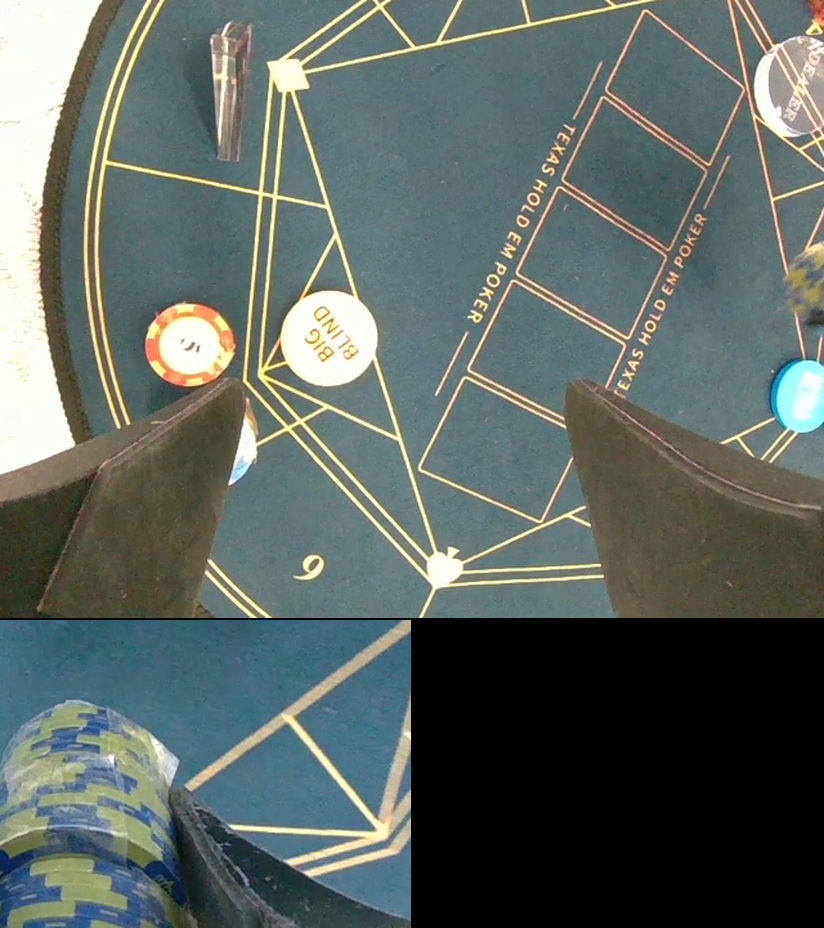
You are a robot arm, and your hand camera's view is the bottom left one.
<question>Depth estimate for the surface at (280, 854), please.</question>
<answer>approx. 23.5 cm</answer>
<question>Depth estimate for the surface at (346, 637), please.</question>
<answer>approx. 20.1 cm</answer>
<question>Depth estimate for the surface at (250, 837), please.</question>
<answer>approx. 23.0 cm</answer>
